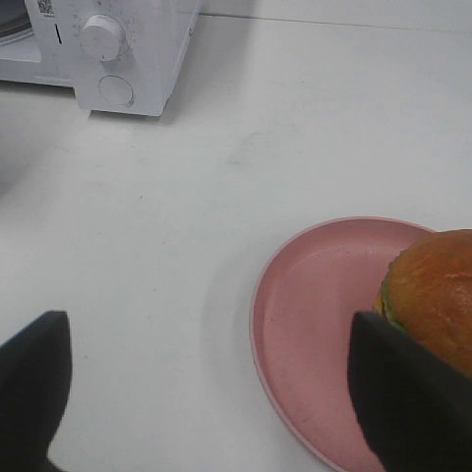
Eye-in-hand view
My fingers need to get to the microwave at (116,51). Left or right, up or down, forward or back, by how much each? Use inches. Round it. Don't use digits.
three inches to the left, then two inches up, then fifteen inches forward

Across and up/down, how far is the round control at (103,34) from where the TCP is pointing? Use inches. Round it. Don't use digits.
three inches to the left, then three inches up

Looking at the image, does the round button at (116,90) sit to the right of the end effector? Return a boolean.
false

